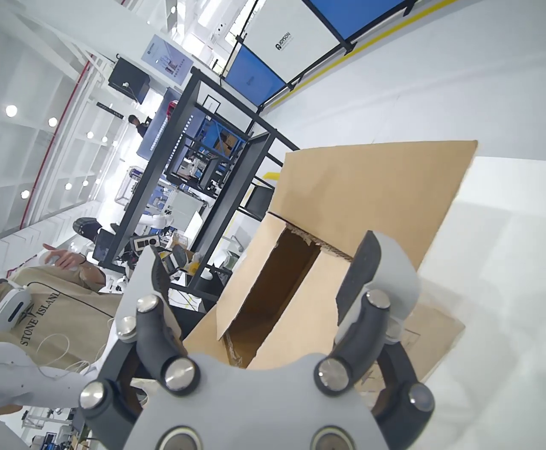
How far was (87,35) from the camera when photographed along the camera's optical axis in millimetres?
2465

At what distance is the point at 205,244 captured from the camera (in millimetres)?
915

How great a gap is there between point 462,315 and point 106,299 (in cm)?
105.6

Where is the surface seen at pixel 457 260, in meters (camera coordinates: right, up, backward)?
(0.249, -0.046, -0.258)

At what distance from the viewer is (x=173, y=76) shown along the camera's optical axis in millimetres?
2971

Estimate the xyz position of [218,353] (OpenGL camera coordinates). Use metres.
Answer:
(-0.081, -0.201, -0.317)

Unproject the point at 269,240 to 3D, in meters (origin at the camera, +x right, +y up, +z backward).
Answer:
(-0.001, -0.027, -0.330)

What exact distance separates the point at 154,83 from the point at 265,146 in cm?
354.0

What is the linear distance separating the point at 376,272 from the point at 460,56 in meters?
1.806

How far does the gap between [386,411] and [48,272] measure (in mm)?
1115

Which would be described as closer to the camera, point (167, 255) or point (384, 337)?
point (384, 337)

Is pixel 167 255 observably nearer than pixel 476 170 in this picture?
No

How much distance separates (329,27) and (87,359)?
333.4 cm

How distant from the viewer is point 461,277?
0.810 ft

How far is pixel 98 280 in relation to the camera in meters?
0.819

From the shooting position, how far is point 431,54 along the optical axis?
125.7 centimetres

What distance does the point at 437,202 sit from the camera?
146 mm

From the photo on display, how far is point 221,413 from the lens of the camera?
49mm

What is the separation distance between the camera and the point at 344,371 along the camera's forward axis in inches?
2.20

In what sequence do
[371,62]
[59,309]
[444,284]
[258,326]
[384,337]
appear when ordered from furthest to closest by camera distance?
[371,62] → [59,309] → [258,326] → [444,284] → [384,337]

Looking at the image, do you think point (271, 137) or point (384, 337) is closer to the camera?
point (384, 337)

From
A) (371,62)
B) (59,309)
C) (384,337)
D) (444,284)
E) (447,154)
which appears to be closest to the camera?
(384,337)

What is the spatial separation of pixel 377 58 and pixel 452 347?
244.9 cm
